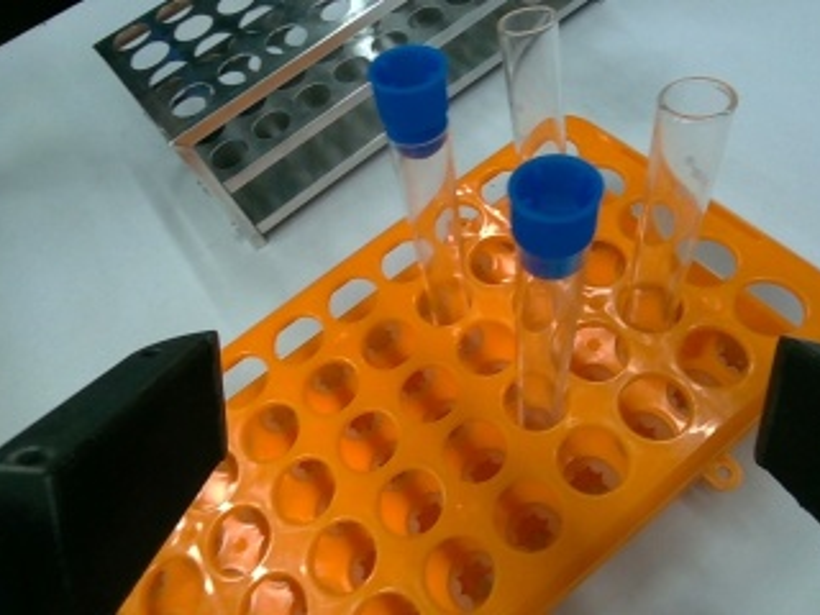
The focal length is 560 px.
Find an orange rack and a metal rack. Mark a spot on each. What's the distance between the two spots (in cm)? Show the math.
Orange rack: at (385, 506), depth ≈ 15.3 cm
Metal rack: at (239, 70), depth ≈ 23.1 cm
Offset in the image plane ≈ 16.7 cm
Depth offset = 23.1 - 15.3 = 7.8 cm
Distance = √(offset in the image plane² + depth offset²) = √(16.7² + 7.8²) = 18.4 cm
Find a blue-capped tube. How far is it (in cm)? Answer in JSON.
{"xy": [554, 185], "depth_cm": 9.5}
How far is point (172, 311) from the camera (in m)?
0.269
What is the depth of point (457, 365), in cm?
16.8
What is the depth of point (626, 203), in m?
0.185
